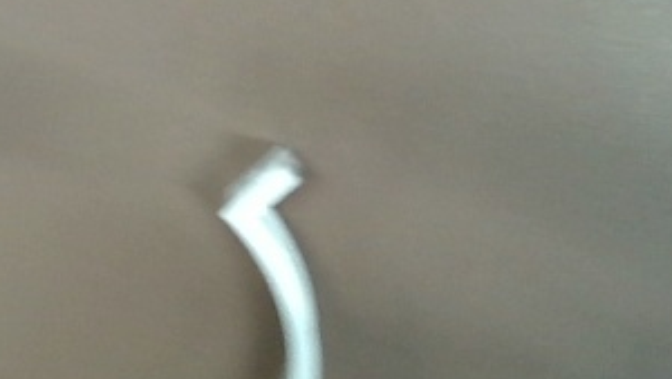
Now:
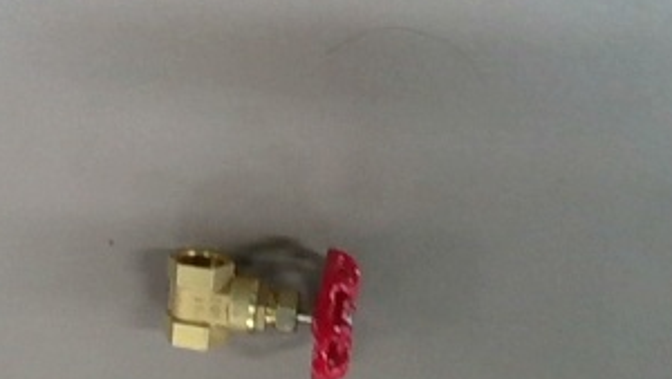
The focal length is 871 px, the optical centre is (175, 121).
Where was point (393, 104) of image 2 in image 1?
out of view
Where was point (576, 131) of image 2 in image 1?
[68, 4]
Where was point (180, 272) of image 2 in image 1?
out of view
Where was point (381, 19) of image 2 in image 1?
out of view
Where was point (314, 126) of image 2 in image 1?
out of view
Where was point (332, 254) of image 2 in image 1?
out of view
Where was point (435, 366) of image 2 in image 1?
out of view
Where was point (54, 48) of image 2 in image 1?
out of view
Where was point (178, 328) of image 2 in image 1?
out of view
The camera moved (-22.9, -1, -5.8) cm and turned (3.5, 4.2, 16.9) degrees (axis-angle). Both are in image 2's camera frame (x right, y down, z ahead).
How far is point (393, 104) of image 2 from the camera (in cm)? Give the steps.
Same point in image 1: out of view, so can't triangulate
Estimated depth ~ 34.9 cm
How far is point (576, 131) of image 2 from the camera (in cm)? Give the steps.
Same point in image 1: (68, 4)
Lens distortion: small
Corrected for the turn = (68, 4) rotated by (-3.5, -4.2, -16.9) degrees = (-18, 102)
Shift in x = -18 - 576 = -594 px
Pixels from centre = -18 - 175 = -193 px
Depth = (focal length * move right - pixels from centre * move ahead) / shift = (871 * (-22.9) - (-193) * (-5.8)) / (-594) = (-19945.9 - 1119.4) / (-594) = -21065.3 / (-594) = 35.5 cm
